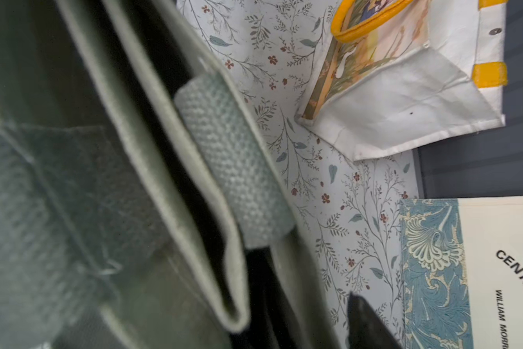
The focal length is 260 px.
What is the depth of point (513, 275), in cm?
39.1
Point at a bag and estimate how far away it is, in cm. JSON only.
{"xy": [410, 79], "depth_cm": 29.3}
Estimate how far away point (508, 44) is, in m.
0.464
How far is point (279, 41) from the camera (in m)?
0.462
